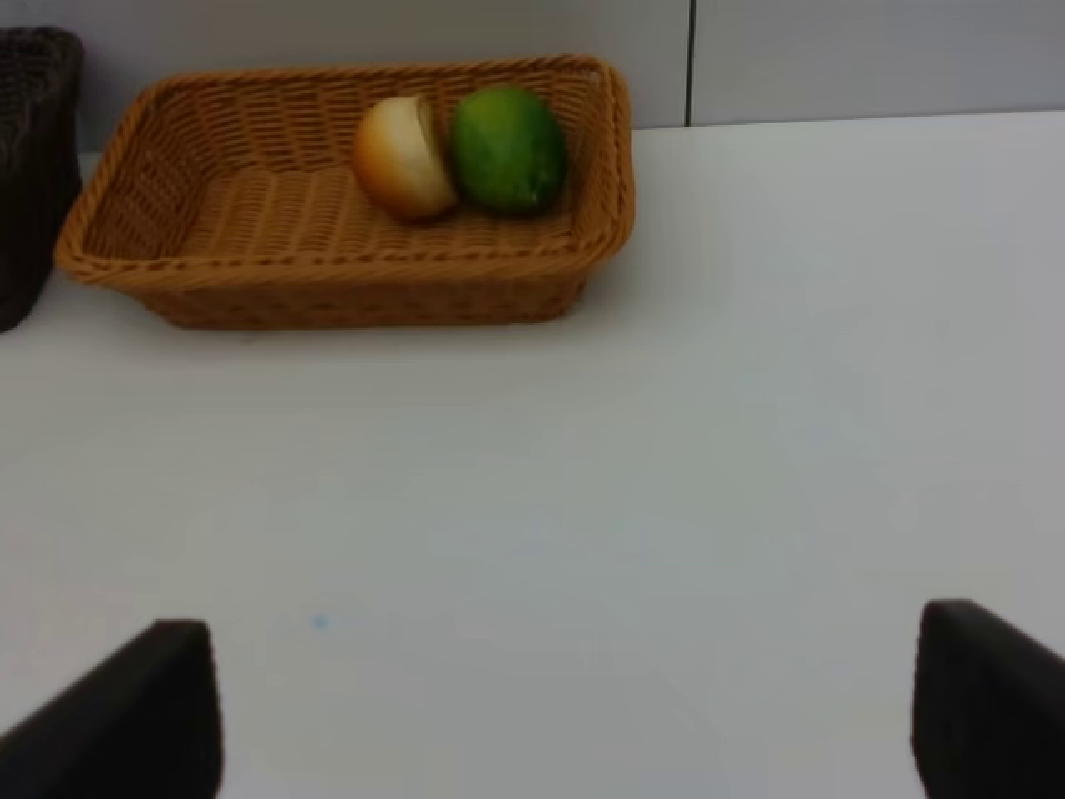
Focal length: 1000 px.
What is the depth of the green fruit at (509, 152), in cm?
53.2
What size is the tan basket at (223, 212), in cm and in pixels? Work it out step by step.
Physical span ≈ 27.7 cm
Edge pixels: (73, 210), (633, 185)
Span in the image = √((633 − 73)² + (210 − 185)²) = 561 px
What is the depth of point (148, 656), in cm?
10.8
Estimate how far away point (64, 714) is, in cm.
9.4
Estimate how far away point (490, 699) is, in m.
0.37
